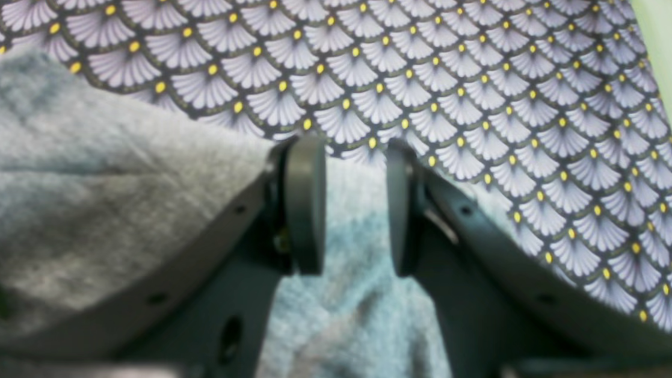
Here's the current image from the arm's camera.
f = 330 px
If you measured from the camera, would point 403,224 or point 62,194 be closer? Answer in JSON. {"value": "point 403,224"}
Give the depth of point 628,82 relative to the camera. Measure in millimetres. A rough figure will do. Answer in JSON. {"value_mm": 256}
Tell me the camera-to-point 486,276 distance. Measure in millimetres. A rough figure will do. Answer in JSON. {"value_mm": 64}
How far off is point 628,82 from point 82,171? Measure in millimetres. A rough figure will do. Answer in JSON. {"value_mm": 380}
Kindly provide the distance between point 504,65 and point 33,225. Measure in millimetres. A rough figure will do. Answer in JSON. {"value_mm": 286}
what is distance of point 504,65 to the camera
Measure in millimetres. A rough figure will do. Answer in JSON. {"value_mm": 233}
